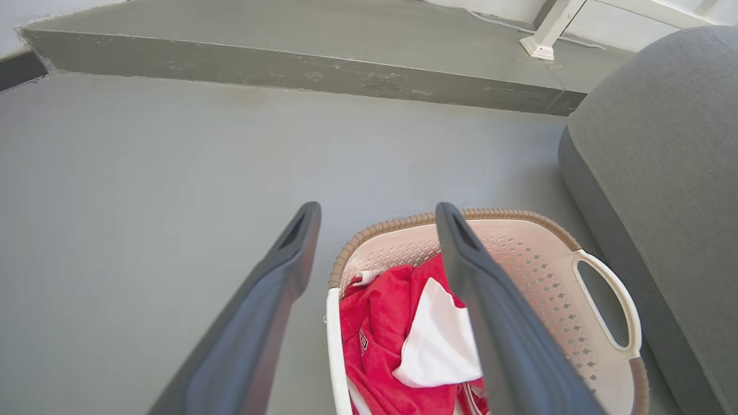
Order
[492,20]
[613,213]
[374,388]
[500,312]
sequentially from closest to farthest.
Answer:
1. [500,312]
2. [374,388]
3. [613,213]
4. [492,20]

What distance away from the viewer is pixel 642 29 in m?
0.838

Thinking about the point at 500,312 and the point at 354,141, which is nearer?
the point at 500,312

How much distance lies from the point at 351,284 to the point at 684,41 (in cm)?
53.2

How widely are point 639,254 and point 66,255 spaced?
0.736 m

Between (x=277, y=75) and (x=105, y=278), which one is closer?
(x=105, y=278)

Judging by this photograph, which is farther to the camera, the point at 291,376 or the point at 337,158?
the point at 337,158

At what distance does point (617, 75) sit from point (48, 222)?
0.814m

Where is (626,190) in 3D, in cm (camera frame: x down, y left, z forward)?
(-2.4, -36.6, 40.2)

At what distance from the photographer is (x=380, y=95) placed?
0.586 meters

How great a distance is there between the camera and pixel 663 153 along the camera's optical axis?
355 millimetres

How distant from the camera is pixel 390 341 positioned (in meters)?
0.308

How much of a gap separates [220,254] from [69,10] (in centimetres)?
47.2

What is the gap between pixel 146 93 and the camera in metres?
0.468

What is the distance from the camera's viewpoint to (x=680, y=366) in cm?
34.9

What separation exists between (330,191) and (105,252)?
29.5 cm

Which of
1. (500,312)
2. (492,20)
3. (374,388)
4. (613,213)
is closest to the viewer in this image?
(500,312)

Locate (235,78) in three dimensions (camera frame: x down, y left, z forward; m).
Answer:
(-0.234, 0.242, 0.513)

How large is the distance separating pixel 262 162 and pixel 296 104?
14.7cm

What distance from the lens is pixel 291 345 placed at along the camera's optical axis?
0.341 m

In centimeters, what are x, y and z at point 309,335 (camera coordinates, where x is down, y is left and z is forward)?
(15.3, 7.1, 35.1)

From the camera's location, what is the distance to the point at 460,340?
315 mm

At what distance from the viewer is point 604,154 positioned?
1.412ft
